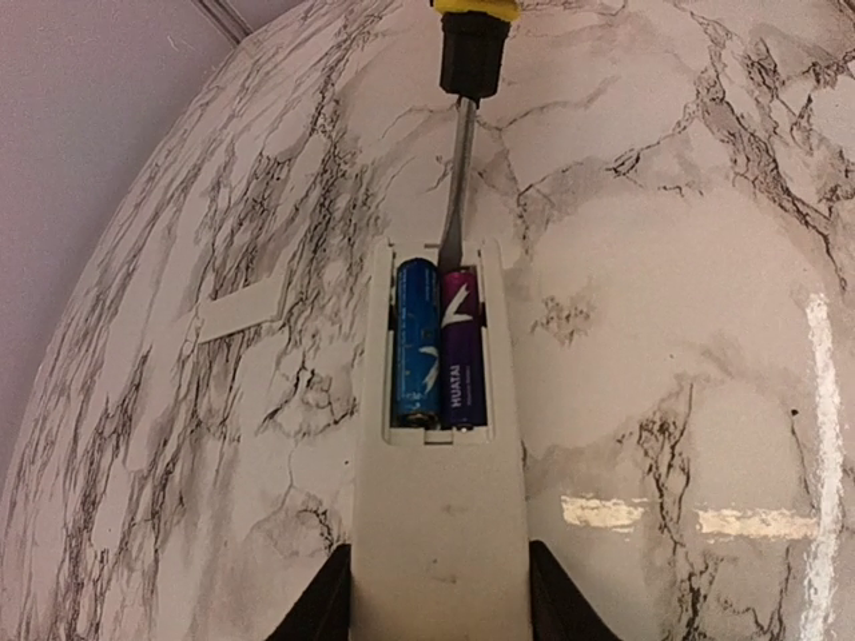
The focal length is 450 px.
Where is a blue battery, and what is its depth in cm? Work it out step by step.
Location: (417, 283)
Endpoints: (396, 343), (438, 343)
Size in pixels = 438 − 396 = 42 px
Real size ≈ 1.0 cm
Distance = focal length × real size / size in pixels = 450 × 1.0 / 42 = 10.7 cm
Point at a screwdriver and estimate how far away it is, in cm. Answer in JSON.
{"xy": [476, 26], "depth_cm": 7.9}
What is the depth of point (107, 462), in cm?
21.0
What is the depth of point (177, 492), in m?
0.167
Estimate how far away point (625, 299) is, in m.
0.115
